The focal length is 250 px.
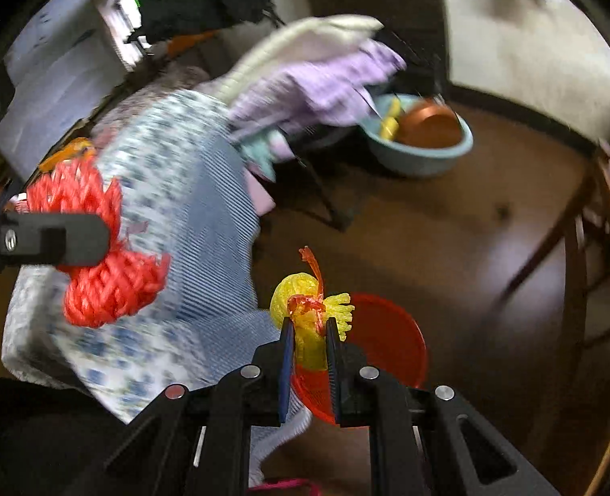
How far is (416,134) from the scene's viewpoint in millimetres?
618

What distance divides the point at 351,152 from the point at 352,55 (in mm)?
443

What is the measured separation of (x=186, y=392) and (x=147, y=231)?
0.236m

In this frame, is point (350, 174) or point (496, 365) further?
point (350, 174)

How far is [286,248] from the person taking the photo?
73.0cm

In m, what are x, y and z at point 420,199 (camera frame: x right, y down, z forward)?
(0.357, -0.155, 0.700)

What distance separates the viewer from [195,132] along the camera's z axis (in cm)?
40.3

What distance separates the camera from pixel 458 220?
622mm

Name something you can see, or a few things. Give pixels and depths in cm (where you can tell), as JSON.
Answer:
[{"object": "red bin", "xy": [389, 339], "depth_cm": 42.7}, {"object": "red tie", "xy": [319, 307]}]

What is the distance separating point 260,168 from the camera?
21.98 inches

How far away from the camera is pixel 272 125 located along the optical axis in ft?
1.532

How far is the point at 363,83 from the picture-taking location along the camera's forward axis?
19.93 inches

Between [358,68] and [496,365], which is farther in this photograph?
[358,68]

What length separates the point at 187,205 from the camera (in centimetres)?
34.1

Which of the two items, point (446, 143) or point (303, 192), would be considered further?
point (303, 192)

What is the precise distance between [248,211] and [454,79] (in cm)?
123.8

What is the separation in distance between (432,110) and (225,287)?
708mm

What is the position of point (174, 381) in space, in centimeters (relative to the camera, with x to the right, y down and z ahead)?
(-11.8, 11.6, 17.4)
